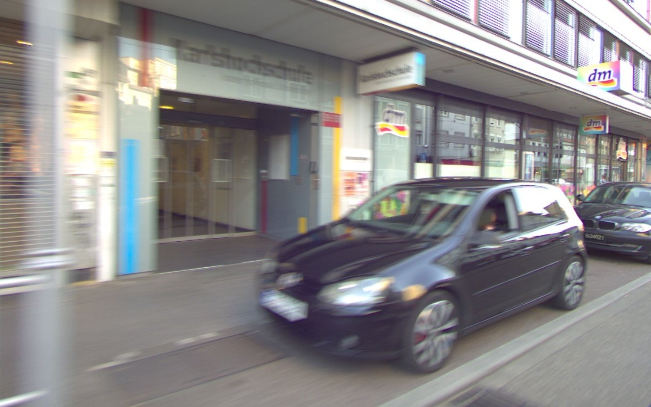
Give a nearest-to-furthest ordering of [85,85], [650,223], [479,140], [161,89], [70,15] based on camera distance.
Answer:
[70,15]
[85,85]
[161,89]
[650,223]
[479,140]

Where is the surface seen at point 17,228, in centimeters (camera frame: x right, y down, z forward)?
(-374, 29, 528)

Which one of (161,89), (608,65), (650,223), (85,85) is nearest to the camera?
(85,85)

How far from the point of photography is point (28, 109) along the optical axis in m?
4.80

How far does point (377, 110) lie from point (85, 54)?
517 centimetres

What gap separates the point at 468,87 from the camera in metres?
10.1

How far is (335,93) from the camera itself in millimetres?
7701

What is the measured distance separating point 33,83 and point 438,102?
7638 millimetres

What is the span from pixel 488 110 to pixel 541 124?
3.23m

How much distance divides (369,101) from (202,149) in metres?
5.20

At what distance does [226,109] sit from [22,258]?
5.95m

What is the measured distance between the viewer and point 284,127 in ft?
27.4

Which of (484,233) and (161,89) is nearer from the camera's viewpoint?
(484,233)

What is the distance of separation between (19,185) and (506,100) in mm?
10726

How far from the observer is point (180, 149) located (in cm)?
1254

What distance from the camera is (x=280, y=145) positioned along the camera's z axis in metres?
8.48

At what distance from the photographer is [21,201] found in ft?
17.4

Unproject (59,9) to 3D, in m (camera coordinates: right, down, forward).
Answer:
(-1.25, -0.88, 1.99)

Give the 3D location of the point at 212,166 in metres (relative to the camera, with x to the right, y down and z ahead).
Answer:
(-2.27, -0.71, 8.63)

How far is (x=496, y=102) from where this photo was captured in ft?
36.0

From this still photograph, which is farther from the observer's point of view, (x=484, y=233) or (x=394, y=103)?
(x=394, y=103)

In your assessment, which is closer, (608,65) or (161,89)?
(161,89)

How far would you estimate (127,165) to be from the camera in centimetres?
553
